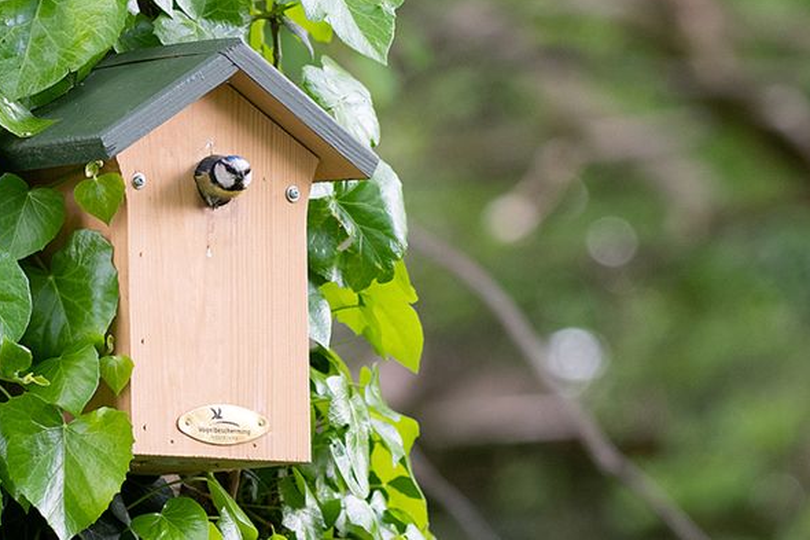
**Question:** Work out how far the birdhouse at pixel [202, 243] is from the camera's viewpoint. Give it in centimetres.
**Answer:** 174 cm.

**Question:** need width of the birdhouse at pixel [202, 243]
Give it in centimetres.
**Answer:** 20 cm.

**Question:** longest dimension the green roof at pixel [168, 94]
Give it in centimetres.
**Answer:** 22 cm.

